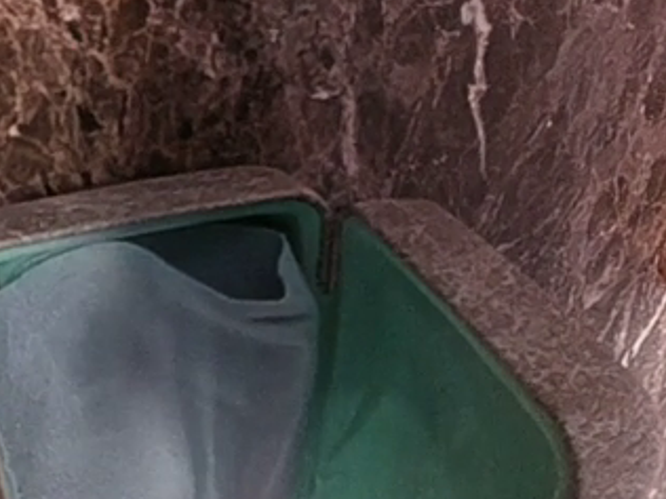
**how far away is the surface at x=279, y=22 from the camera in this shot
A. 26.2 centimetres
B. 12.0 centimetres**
B

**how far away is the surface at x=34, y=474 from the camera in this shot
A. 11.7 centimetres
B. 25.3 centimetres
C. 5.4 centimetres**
A

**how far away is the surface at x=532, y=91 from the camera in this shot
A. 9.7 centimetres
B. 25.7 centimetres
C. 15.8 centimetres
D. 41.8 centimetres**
C

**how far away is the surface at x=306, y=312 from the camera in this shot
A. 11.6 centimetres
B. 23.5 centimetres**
A

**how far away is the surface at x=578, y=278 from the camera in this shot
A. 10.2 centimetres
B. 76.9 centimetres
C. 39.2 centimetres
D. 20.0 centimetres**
D

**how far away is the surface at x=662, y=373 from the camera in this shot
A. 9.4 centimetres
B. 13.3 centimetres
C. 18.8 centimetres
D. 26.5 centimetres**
D

